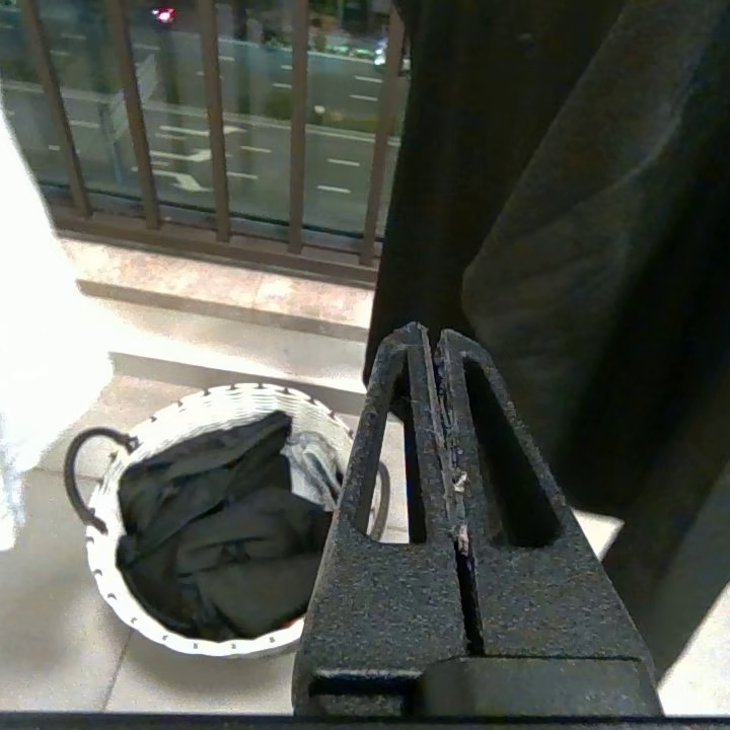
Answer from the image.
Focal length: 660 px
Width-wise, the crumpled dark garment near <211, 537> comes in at 0.254 m.
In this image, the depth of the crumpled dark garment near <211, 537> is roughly 0.824 m.
